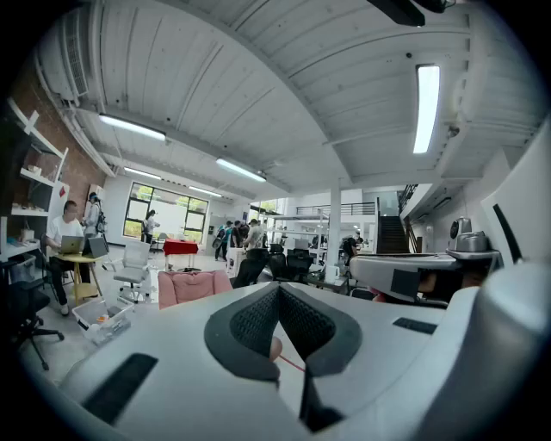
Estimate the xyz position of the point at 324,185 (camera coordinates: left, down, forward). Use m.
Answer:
(-1.281, -0.914, 3.384)

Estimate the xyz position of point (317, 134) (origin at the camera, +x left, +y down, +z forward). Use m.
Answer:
(-0.618, -1.313, 1.763)

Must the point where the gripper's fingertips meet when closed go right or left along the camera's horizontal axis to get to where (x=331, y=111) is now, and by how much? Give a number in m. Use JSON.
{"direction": "right", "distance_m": 0.668}

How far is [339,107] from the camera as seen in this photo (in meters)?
1.196

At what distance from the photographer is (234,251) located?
336.2cm

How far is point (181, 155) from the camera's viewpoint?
2.497 meters

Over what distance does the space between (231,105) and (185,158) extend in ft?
6.874

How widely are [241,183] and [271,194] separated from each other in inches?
47.91

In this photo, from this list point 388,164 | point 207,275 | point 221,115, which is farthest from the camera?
point 388,164

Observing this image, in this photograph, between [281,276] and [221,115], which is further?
[281,276]

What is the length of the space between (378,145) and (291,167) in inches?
71.99

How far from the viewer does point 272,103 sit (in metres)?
1.313

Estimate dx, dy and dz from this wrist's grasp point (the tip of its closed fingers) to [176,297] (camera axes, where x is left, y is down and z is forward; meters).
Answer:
(0.807, 0.574, 0.666)

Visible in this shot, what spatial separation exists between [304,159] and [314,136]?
701 mm

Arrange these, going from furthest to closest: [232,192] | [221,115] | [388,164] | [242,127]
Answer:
[232,192] → [388,164] → [242,127] → [221,115]

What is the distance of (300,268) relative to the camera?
2.347 metres

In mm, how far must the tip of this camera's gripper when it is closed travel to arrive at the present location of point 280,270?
2320

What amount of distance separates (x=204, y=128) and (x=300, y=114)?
5.172 ft

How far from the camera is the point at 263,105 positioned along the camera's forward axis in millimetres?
1347

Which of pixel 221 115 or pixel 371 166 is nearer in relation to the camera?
pixel 221 115

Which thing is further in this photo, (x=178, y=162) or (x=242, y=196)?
(x=242, y=196)

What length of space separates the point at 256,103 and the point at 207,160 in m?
2.037

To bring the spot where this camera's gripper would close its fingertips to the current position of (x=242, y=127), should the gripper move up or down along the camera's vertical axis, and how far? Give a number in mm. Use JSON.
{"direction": "up", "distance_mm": 1503}

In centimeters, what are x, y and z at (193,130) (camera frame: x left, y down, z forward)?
(147.9, -155.1, 176.5)

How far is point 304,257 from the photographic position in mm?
2303

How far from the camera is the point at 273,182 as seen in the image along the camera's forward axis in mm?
3555

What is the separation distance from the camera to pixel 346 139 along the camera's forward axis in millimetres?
1420
